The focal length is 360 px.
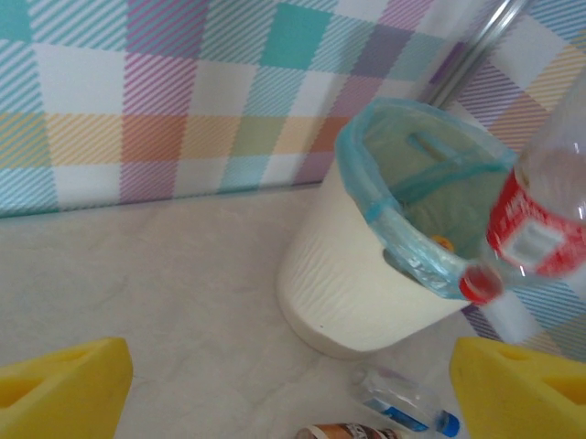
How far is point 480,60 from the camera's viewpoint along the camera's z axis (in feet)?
2.208

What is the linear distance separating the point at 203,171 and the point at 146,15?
27.7 centimetres

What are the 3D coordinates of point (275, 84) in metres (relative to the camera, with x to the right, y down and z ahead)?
(-0.019, -0.208, 0.547)

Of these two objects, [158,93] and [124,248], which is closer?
[158,93]

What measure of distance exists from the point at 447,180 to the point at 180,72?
1.335ft

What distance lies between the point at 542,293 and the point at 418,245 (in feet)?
1.599

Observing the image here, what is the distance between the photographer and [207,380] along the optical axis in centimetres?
46.3

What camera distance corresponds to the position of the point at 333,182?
0.411m

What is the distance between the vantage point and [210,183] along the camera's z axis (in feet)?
2.166

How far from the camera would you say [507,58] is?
643 mm

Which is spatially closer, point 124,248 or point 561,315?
point 124,248

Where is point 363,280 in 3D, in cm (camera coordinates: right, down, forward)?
(8.5, 6.6, 40.0)

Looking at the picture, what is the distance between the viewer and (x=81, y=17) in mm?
364

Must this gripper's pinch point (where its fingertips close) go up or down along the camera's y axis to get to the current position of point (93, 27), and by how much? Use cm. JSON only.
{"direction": "up", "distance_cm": 23.9}

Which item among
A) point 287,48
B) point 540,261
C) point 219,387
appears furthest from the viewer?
point 287,48

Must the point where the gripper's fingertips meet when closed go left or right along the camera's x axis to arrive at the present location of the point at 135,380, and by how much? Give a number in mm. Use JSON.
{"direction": "left", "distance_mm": 185}

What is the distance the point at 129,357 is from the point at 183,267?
477mm

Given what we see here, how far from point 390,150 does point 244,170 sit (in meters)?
0.274

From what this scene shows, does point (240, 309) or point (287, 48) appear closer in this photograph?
point (287, 48)

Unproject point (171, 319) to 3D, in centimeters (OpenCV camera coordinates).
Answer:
(-16.0, 13.7, 49.5)

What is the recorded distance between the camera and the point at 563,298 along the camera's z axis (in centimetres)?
62.3

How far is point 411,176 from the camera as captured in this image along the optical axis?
557mm

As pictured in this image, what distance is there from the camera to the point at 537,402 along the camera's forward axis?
63 mm

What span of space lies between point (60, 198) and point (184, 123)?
216 mm

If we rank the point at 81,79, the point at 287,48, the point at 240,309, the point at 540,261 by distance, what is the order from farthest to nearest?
the point at 240,309, the point at 287,48, the point at 81,79, the point at 540,261

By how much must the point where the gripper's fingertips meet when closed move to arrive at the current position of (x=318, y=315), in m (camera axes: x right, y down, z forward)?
(0.041, 0.095, 0.397)

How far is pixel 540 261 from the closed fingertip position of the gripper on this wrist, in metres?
0.189
